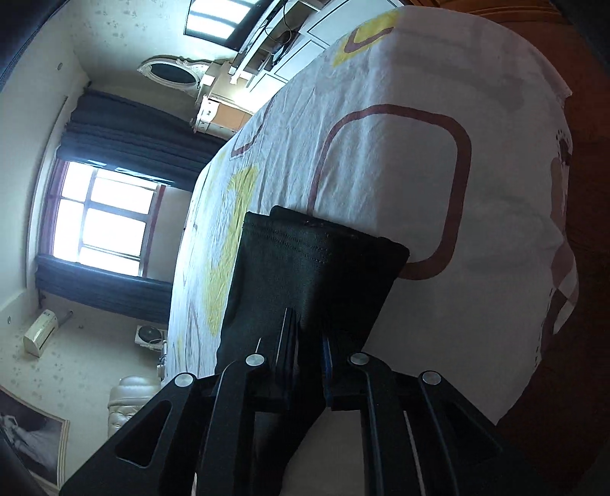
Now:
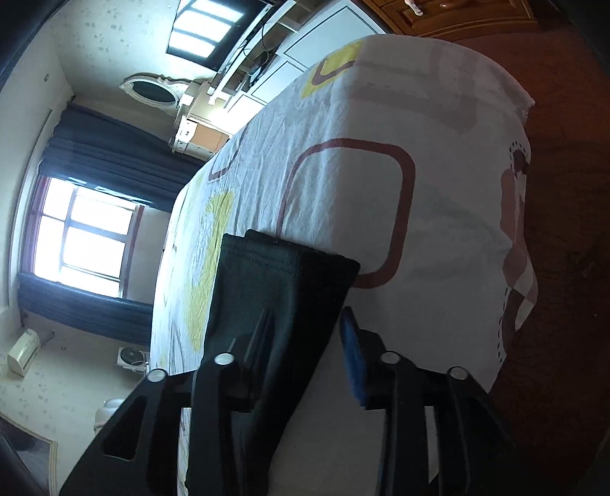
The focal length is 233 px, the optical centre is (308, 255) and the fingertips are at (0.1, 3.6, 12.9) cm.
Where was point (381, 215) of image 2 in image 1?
[434, 193]
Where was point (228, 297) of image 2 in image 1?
[250, 281]
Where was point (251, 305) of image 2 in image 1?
[275, 292]
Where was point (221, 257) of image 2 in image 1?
[243, 237]
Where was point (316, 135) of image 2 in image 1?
[354, 102]
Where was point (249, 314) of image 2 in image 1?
[273, 302]
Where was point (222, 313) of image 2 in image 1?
[242, 299]
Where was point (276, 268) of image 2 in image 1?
[307, 252]
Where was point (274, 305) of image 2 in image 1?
[302, 294]
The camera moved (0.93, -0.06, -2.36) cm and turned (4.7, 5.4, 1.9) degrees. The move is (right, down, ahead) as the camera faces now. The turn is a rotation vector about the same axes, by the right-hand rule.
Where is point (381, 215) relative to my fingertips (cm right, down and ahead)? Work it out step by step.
Same point in image 1: (434, 193)
Lens distortion: too large to triangulate
Depth ≈ 13.7 cm
Right of the camera ≈ 4.5 cm
Down from the camera ≈ -2.5 cm
Offset = (right, down, depth) - fingertips = (4.5, -2.5, 13.7) - (0.1, 3.6, 12.9) = (4.4, -6.1, 0.8) cm
Between the fingers? no
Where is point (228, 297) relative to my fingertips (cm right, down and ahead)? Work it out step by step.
Same point in image 1: (250, 281)
Lens distortion: small
Without the rotation = (250, 281) rotated by (-4.7, -5.4, -1.9) degrees = (226, 304)
Disparity in y = 304 - 297 = 7 px, too small to triangulate
Depth ≈ 19.7 cm
Right of the camera ≈ -7.0 cm
Down from the camera ≈ 3.7 cm
Offset = (right, down, depth) - fingertips = (-7.0, 3.7, 19.7) - (0.1, 3.6, 12.9) = (-7.1, 0.1, 6.8) cm
Between the fingers? no
